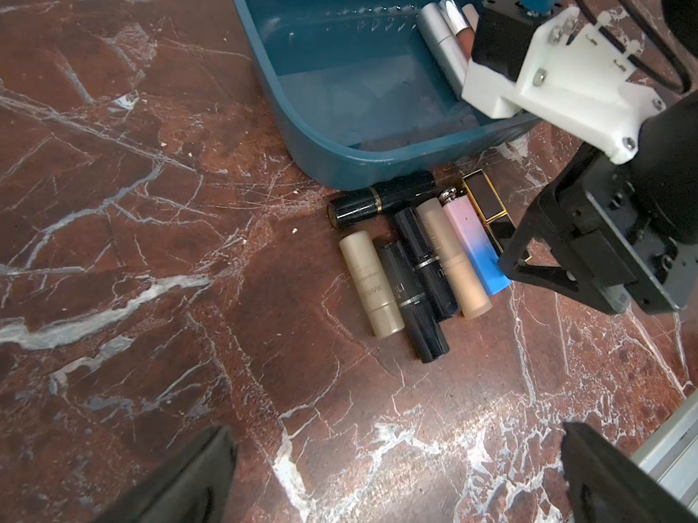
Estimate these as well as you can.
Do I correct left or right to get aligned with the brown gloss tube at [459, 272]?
right
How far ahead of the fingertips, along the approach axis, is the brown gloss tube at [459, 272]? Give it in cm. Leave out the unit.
14.2
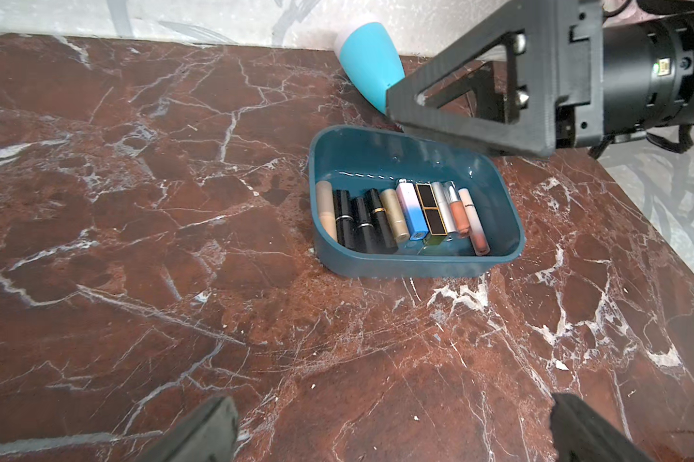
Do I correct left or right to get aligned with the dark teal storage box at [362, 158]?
left
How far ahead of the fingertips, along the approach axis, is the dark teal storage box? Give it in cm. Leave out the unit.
34.2
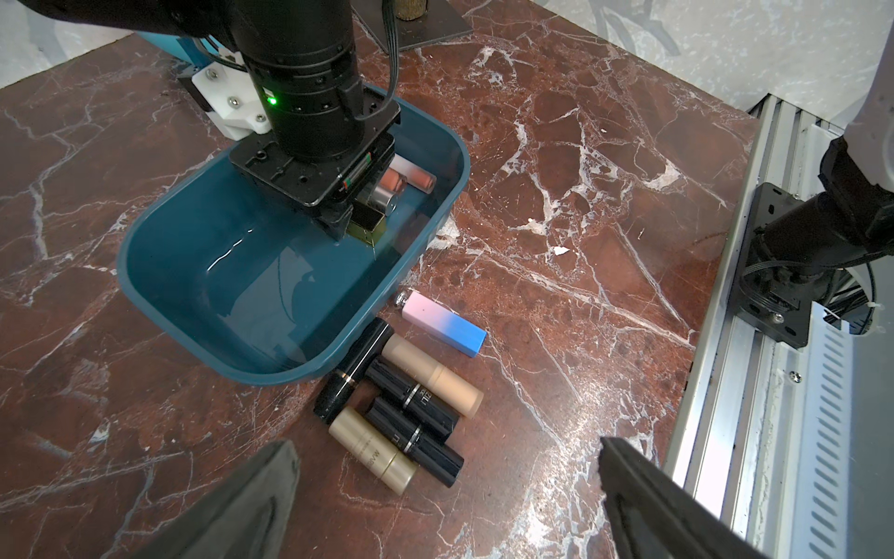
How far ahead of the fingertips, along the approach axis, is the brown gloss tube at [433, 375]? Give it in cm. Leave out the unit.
11.9
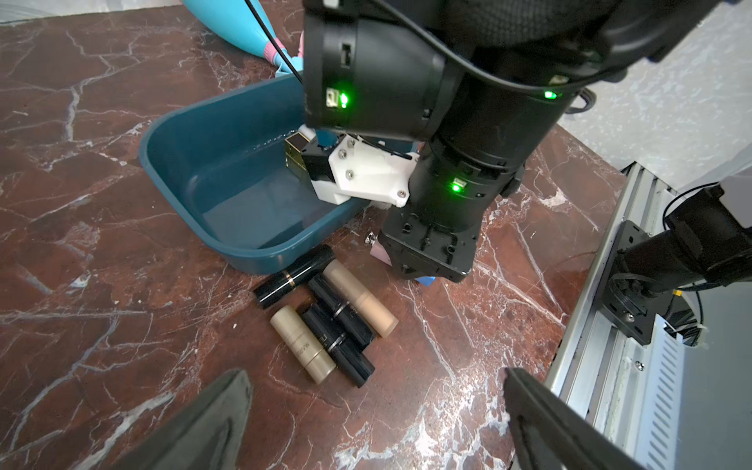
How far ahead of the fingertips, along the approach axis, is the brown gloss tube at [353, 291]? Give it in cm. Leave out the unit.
13.8
